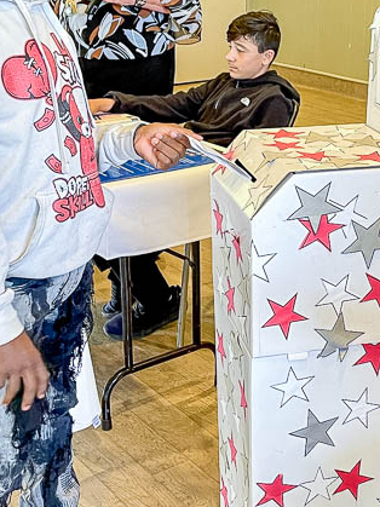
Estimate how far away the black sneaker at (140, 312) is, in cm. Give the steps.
Opposite edges: (103, 331), (180, 302)
Real span parallel to the image plane ~ 29.4 cm
Span in the image = sqrt((180 - 103)**2 + (331 - 302)**2) = 82 px
Focal length ~ 840 px
Distance = focal length * real span / span in the image = 840 * 29.4 / 82 = 301.2 cm
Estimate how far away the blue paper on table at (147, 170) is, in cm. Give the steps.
Opposite edges: (100, 177), (211, 160)
Real span parallel to the image plane ~ 31.6 cm
Span in the image = sqrt((211 - 100)**2 + (177 - 160)**2) = 112 px
Distance = focal length * real span / span in the image = 840 * 31.6 / 112 = 237.0 cm
